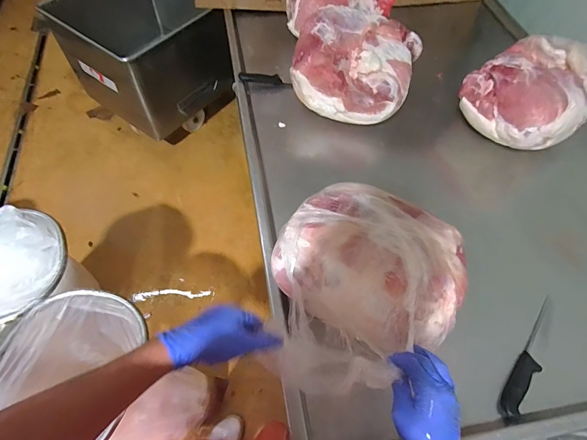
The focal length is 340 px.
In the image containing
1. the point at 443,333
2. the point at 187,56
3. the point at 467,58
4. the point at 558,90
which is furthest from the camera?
the point at 187,56

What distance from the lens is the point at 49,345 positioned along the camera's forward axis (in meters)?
0.73

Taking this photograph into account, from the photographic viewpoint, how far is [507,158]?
3.402 ft

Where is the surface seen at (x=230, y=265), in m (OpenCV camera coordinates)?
(-0.305, 0.219, 1.649)

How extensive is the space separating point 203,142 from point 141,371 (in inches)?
68.20

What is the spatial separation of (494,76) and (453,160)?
24.4 cm

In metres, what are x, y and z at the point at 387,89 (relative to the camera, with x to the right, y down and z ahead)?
(0.241, -0.335, 0.895)

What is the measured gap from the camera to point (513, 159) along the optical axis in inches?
40.68

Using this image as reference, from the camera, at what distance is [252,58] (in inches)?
52.13

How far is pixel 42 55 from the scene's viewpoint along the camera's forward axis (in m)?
2.18

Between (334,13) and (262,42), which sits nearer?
(334,13)

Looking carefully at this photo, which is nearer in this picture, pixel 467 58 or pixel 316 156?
pixel 316 156

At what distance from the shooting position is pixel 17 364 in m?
0.68

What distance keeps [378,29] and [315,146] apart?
0.35m

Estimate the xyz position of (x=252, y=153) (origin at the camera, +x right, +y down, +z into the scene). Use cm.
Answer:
(-11.0, -17.8, 91.8)

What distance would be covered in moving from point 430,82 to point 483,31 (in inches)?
19.66

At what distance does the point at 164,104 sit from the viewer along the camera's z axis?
5.602ft

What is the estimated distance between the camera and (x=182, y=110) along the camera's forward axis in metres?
1.73

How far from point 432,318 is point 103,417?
0.48 metres

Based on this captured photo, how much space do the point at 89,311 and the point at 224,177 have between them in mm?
1290

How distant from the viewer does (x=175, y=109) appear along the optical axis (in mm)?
1757

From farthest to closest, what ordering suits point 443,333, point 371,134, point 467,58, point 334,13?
point 467,58 → point 371,134 → point 334,13 → point 443,333

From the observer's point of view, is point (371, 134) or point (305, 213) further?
point (371, 134)
